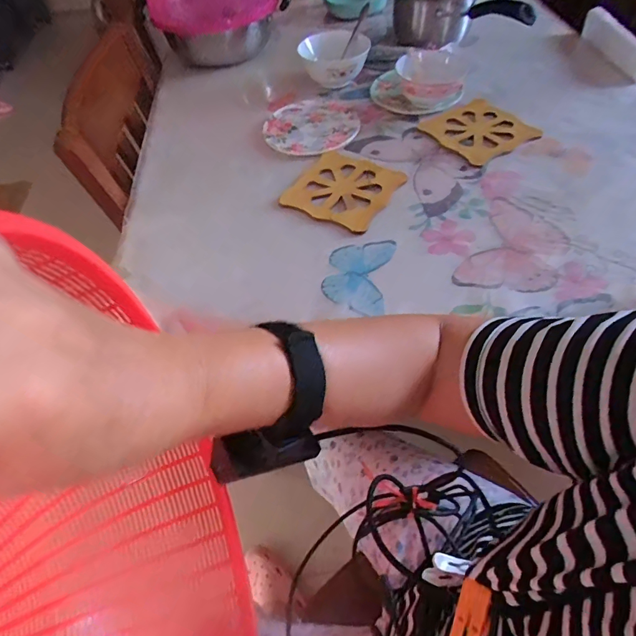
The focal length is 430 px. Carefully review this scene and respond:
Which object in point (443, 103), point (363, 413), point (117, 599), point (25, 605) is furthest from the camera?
point (443, 103)

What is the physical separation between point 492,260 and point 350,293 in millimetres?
180

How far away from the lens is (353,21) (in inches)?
35.98

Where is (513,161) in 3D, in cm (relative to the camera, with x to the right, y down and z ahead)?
(29.2, -23.4, 63.8)

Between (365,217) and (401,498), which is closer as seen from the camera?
(401,498)

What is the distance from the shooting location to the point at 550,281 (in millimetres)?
498

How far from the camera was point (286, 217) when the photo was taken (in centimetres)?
58.9

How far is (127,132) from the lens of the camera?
0.770m

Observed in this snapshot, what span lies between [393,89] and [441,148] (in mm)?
172

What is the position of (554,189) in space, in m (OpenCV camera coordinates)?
(0.327, -0.177, 0.590)

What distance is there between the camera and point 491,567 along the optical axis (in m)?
0.276

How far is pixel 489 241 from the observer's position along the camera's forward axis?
537 millimetres

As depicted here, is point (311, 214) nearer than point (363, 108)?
Yes

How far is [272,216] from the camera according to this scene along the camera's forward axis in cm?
59.0

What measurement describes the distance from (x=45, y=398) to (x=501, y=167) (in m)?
0.662

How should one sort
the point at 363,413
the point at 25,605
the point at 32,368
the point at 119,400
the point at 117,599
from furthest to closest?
the point at 117,599, the point at 25,605, the point at 363,413, the point at 119,400, the point at 32,368

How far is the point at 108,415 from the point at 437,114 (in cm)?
73.7

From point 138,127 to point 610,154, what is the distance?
31.54 inches

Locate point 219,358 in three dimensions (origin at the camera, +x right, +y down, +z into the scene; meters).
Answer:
(-0.049, 0.020, 0.213)

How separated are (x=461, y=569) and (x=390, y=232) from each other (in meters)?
0.384

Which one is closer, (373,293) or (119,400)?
(119,400)

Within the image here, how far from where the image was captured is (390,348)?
30.6cm

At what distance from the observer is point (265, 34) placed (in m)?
0.877
